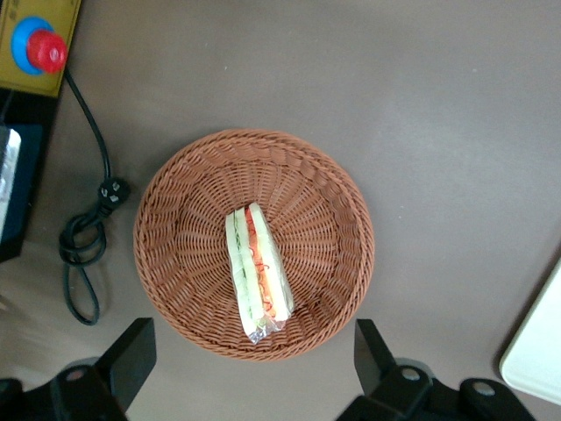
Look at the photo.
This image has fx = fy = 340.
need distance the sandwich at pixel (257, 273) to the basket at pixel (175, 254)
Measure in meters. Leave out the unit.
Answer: 0.144
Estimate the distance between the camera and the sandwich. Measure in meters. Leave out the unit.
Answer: 0.377
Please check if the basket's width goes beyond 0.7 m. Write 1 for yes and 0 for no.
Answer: 0
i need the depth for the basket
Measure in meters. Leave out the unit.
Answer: 0.461
